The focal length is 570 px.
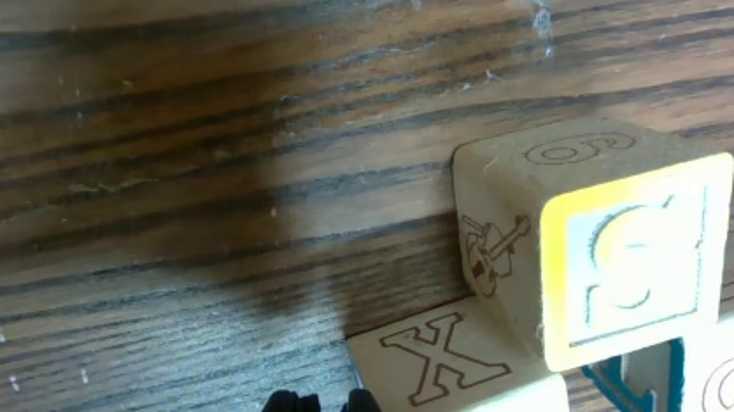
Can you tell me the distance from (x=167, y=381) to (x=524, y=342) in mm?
68

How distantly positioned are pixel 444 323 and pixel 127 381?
2.50 inches

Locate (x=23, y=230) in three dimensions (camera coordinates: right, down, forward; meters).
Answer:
(-0.059, 0.004, 0.093)

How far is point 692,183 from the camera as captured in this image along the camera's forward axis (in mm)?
87

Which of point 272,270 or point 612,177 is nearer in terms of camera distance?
point 612,177

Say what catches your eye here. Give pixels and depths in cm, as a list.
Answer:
- cyan cube (638, 395): 11.5 cm

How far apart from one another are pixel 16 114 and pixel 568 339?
94 mm

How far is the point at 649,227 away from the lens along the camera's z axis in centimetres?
8.8

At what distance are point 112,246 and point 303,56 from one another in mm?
47

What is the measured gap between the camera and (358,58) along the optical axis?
0.324 feet

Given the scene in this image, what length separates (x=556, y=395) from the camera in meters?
0.10

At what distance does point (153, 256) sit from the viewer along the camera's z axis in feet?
0.33

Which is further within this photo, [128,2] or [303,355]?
[303,355]

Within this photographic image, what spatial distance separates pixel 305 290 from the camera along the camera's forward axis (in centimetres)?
11.1

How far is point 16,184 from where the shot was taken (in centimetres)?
9.0

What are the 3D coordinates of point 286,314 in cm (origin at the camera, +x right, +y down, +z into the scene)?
(-1.6, 2.1, 11.1)

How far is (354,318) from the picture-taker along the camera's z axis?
0.379 ft

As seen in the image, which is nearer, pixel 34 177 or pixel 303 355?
pixel 34 177
